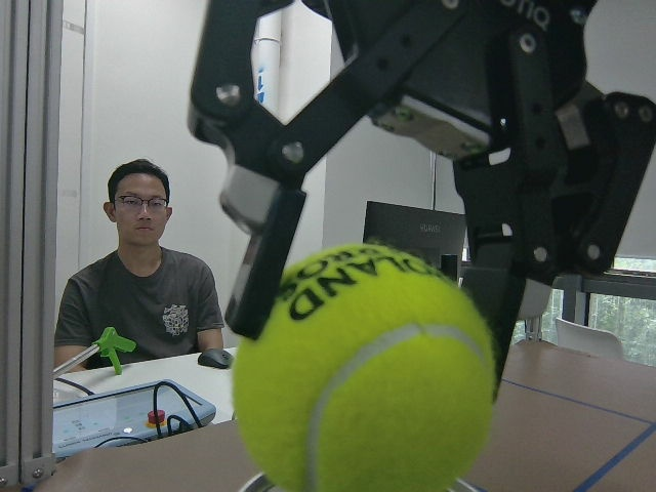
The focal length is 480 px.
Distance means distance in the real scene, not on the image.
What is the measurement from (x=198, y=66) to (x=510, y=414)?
78.5 centimetres

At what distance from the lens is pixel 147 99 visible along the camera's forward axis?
2.449m

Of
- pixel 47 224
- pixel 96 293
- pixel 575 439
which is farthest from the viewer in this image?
pixel 96 293

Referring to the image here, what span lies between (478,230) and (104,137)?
2.515 m

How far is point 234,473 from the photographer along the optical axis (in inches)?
21.47

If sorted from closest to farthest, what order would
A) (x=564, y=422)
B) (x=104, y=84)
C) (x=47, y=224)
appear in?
(x=47, y=224) → (x=564, y=422) → (x=104, y=84)

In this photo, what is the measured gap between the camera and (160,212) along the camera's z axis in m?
1.463

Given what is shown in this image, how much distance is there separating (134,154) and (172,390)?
1745 millimetres

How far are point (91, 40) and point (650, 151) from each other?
8.616 feet

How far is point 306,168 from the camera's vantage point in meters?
0.118

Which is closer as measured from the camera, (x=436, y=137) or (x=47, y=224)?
(x=436, y=137)

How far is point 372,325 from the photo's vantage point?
0.114 meters

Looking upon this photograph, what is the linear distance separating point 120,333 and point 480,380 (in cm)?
148.6

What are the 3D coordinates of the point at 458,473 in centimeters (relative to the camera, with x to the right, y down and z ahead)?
(3.5, 6.0, 12.7)

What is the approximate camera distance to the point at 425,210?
3.912ft

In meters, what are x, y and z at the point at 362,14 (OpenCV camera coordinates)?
(0.009, -0.060, 0.121)

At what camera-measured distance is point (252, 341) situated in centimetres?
12.2

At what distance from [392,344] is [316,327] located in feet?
0.060

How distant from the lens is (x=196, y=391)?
107.4 cm

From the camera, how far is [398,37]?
119 millimetres

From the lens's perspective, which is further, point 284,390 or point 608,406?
point 608,406

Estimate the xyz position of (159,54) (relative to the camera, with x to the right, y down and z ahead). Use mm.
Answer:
(-880, -1008, 2480)

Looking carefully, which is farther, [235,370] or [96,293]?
[96,293]
